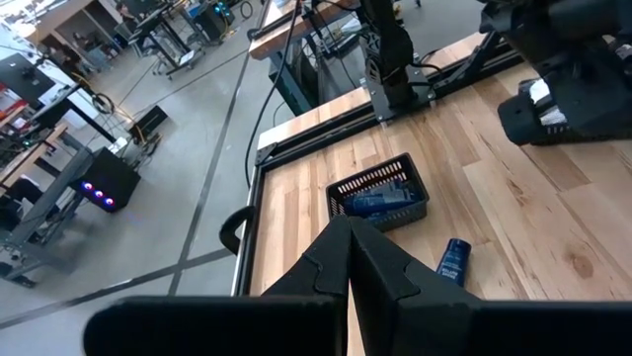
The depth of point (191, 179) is 120.5 inches.
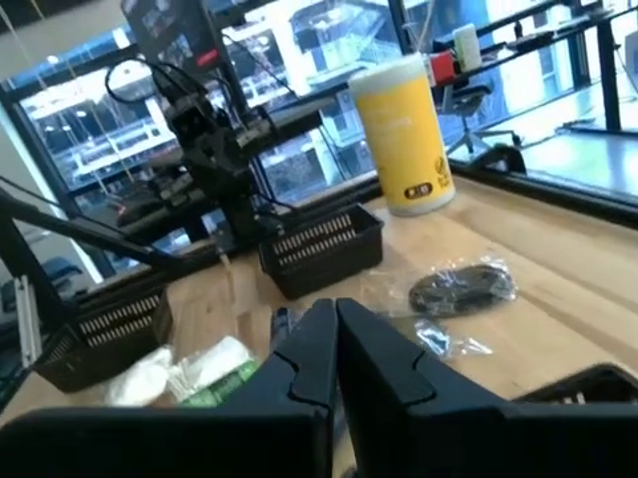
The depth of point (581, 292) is 14.7 inches.
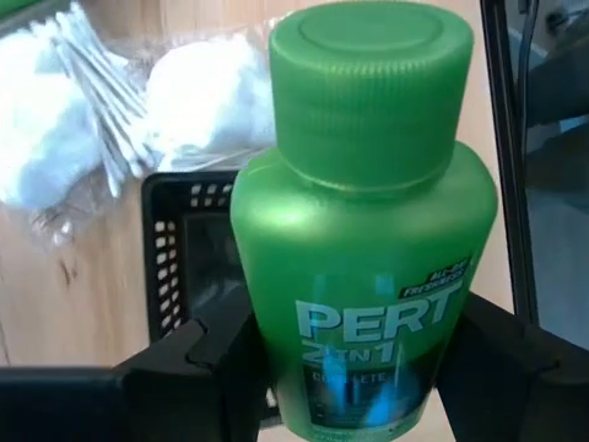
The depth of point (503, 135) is 11.1 inches.
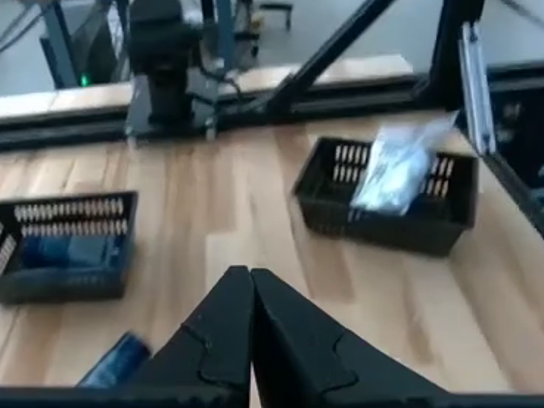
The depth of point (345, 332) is 3.0 inches.
